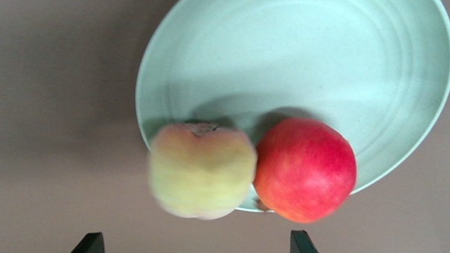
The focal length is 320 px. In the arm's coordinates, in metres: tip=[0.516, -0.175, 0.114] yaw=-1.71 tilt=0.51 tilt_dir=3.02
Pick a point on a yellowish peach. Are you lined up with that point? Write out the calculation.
Yellowish peach: at (200, 172)
Spot straight below the gripper: (200, 154)
Error right in the image ≈ 0.000 m
Error up in the image ≈ -0.008 m
Image right, in the arm's axes = (cos(yaw), sin(yaw)) = (cos(-1.71), sin(-1.71)) = (-0.139, -0.990)
Image up, in the arm's axes = (-sin(yaw), cos(yaw)) = (0.990, -0.139)
Move = error right × image right + error up × image up = 0.000 × (-0.139, -0.990) + (-0.008) × (0.990, -0.139) = (-0.008, 0.001) m
New position = tip + move = (0.516, -0.175) + (-0.008, 0.001) = (0.508, -0.174) m
Length of the move = √((-0.008)² + 0.001²) = 0.008 m
Lined up (within 0.02 m)? 0.008 < 0.02, so yes
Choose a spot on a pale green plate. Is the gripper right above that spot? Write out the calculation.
Pale green plate: at (305, 32)
Spot straight below the gripper: (200, 154)
Error right in the image ≈ 0.076 m
Error up in the image ≈ 0.065 m
Image right, in the arm's axes = (cos(yaw), sin(yaw)) = (cos(-1.71), sin(-1.71)) = (-0.139, -0.990)
Image up, in the arm's axes = (-sin(yaw), cos(yaw)) = (0.990, -0.139)
Move = error right × image right + error up × image up = 0.076 × (-0.139, -0.990) + 0.065 × (0.990, -0.139) = (0.054, -0.084) m
New position = tip + move = (0.516, -0.175) + (0.054, -0.084) = (0.570, -0.259) m
Length of the move = √(0.054² + (-0.084)²) = 0.100 m
Lined up (within 0.02 m)? 0.100 ≥ 0.02, so no
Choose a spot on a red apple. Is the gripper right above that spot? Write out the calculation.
Red apple: at (305, 170)
Spot straight below the gripper: (200, 154)
Error right in the image ≈ 0.074 m
Error up in the image ≈ -0.013 m
Image right, in the arm's axes = (cos(yaw), sin(yaw)) = (cos(-1.71), sin(-1.71)) = (-0.139, -0.990)
Image up, in the arm's axes = (-sin(yaw), cos(yaw)) = (0.990, -0.139)
Move = error right × image right + error up × image up = 0.074 × (-0.139, -0.990) + (-0.013) × (0.990, -0.139) = (-0.023, -0.071) m
New position = tip + move = (0.516, -0.175) + (-0.023, -0.071) = (0.493, -0.246) m
Length of the move = √((-0.023)² + (-0.071)²) = 0.075 m
Lined up (within 0.02 m)? 0.075 ≥ 0.02, so no
